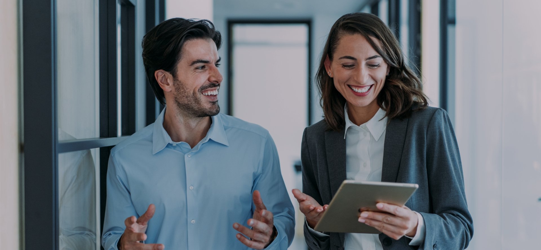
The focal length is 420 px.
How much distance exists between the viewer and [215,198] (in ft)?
4.82

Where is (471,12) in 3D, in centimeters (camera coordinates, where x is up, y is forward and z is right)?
(67, 246, 119)

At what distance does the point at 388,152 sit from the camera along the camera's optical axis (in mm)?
1327

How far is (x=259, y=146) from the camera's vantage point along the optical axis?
1546 millimetres

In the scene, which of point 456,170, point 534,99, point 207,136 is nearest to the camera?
point 456,170

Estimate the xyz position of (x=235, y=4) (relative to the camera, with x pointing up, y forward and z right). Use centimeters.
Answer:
(169, 585, -50)

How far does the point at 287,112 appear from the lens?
263 inches

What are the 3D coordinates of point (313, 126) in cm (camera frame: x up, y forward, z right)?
(-1, 160, 17)

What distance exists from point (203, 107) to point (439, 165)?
2.73 ft

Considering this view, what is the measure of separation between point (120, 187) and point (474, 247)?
206 centimetres

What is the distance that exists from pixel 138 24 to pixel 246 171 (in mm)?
1001

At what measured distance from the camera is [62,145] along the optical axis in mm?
1139

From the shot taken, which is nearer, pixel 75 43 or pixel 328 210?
pixel 328 210

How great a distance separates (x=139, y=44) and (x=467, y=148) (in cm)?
197

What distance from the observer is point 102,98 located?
1647 millimetres

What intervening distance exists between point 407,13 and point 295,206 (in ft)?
9.41

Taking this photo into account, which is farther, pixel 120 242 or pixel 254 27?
pixel 254 27

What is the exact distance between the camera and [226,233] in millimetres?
1470

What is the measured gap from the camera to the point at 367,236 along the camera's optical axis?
1357mm

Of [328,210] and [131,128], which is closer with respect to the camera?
[328,210]

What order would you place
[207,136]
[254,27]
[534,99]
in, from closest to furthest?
[207,136], [534,99], [254,27]

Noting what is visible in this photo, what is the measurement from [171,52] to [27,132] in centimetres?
65

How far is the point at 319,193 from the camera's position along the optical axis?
5.11 feet
